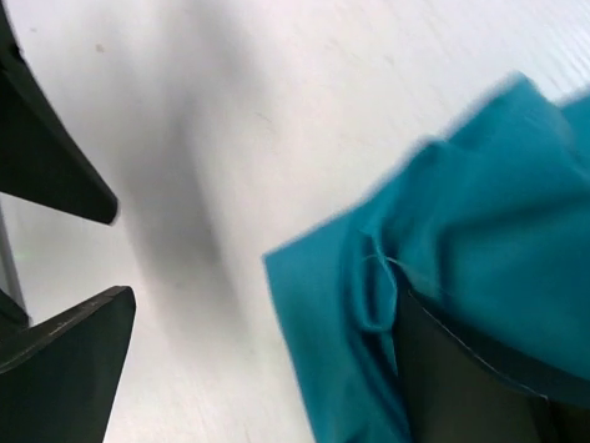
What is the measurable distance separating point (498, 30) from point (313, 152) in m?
0.098

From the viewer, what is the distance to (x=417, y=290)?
0.147 meters

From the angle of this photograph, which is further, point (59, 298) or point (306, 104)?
point (59, 298)

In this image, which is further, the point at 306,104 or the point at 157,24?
the point at 157,24

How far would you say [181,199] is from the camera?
31.4 centimetres

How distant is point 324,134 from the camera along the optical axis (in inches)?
9.82

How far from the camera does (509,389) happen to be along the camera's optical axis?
74 millimetres

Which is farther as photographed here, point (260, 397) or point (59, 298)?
point (59, 298)

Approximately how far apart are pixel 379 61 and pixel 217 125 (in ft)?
0.356

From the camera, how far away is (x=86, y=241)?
0.383 metres

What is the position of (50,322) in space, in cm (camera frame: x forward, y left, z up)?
(10.7, 5.5, -2.3)

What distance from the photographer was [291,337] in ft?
0.748

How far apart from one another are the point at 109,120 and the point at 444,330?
1.084 feet

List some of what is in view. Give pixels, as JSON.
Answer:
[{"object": "cloth", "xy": [531, 238]}]

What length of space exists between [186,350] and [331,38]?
0.664 feet

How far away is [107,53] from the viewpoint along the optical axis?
37.3cm

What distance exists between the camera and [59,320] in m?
0.109

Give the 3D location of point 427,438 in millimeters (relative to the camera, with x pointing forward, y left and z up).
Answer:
(115, -32, -52)
